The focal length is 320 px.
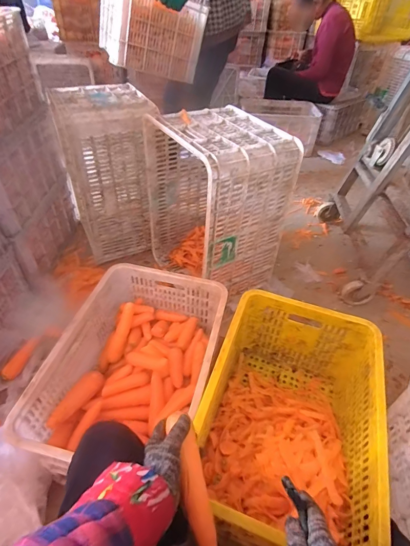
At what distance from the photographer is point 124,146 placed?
1.105 metres

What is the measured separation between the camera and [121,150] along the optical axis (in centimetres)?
110.8

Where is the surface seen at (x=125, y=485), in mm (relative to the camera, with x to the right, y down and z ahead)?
(-99, 266, 405)

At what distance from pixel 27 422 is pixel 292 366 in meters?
0.751

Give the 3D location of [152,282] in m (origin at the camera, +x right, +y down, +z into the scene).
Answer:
(-0.159, 0.029, 0.981)

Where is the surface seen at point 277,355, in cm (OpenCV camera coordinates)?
(23.6, 26.8, 105.5)

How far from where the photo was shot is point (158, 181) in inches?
46.91

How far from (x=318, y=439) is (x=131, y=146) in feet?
3.403

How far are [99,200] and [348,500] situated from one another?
3.702 feet

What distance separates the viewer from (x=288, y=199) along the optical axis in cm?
102.0

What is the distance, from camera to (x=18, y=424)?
0.651 meters

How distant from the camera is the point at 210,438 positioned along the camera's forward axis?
802 mm

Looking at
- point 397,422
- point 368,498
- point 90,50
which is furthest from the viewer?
point 90,50

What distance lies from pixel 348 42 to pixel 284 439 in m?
2.427

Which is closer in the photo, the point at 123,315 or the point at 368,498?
the point at 368,498

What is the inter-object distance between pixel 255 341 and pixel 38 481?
0.671 m

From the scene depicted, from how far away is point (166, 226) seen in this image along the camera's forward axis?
1355 millimetres

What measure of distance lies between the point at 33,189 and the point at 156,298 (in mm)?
641

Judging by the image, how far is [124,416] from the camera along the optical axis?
34.04 inches

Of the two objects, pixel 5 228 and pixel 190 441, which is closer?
pixel 190 441

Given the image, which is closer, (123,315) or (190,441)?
(190,441)

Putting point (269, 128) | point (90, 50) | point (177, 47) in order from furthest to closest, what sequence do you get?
point (90, 50)
point (177, 47)
point (269, 128)

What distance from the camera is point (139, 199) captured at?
127.4 centimetres
